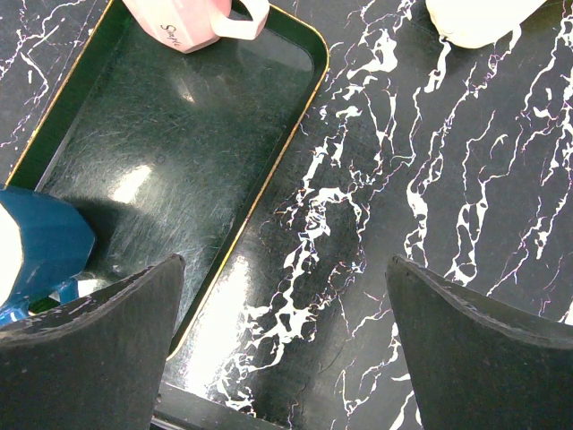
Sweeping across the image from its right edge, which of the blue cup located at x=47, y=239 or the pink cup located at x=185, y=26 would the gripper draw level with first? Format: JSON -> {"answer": "the pink cup"}
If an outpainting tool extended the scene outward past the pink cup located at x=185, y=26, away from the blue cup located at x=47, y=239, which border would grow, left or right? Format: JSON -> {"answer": "right"}
